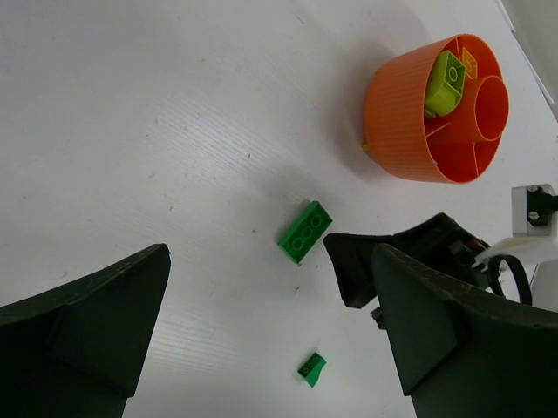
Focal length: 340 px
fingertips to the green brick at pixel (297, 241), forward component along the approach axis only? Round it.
0.13 m
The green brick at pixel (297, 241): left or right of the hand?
right
